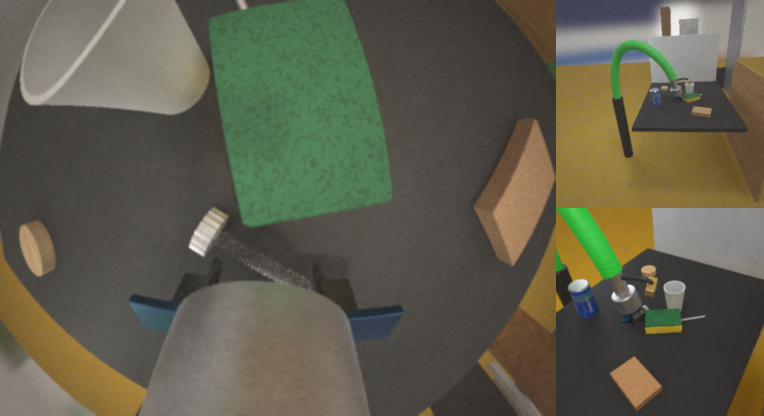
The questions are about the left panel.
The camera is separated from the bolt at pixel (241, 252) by 12.5 cm.
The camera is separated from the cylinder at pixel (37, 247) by 13.3 cm.
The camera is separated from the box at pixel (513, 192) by 10.4 cm.
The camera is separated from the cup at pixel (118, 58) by 4.4 cm.
